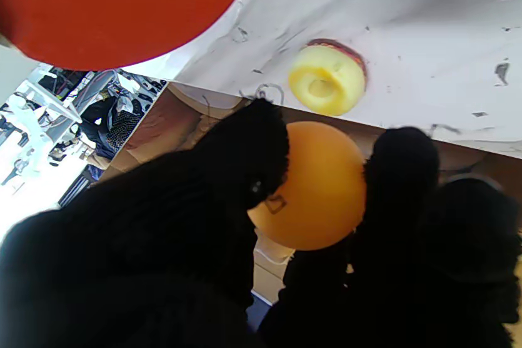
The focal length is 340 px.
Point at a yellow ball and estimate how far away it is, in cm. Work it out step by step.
Location: (311, 214)
Opposite edges: (290, 247), (342, 132)
Size in the image = √((342 - 290)² + (247 - 132)²) = 126 px
True size ≈ 4.3 cm
Distance = focal length · true size / size in the image = 340 · 4.3 / 126 = 11.6 cm
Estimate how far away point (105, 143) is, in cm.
364.4
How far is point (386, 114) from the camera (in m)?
0.403
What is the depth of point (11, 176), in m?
2.736
